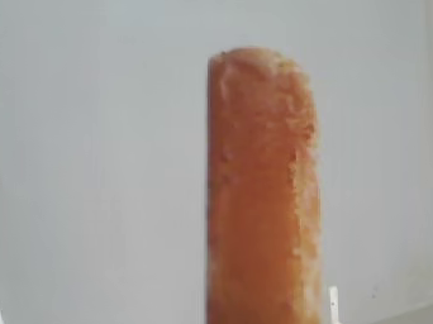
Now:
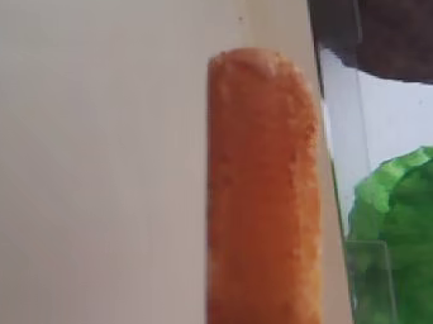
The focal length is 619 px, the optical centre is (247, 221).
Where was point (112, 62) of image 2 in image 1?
[314, 21]
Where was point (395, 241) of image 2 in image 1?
out of view
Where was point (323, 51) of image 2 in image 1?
out of view
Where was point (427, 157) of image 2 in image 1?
out of view
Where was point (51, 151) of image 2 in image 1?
hidden
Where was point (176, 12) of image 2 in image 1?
out of view
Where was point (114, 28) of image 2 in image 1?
out of view
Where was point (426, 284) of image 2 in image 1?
out of view
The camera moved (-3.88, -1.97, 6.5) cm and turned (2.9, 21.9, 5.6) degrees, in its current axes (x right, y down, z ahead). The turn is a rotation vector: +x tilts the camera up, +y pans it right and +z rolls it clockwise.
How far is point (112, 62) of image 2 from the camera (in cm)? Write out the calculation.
Same point in image 1: (314, 21)
Lens distortion: small
Without the rotation = (314, 21) rotated by (-2.9, -21.9, -5.6) degrees = (55, 55)
Disparity in x = 55 − 112 = -57 px
Pixels from centre = 55 − 247 = -192 px
Depth = (focal length × move right − pixels from centre × move ahead) ÷ disparity = (619 × (-3.88) − (-192) × 6.5) ÷ (-57) = (-2401.72 − (-1248)) ÷ (-57) = -1153.72 ÷ (-57) = 20.2 cm
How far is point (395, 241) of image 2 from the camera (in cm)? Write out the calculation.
Same point in image 1: out of view, so can't triangulate
Estimated depth ≈ 28.6 cm
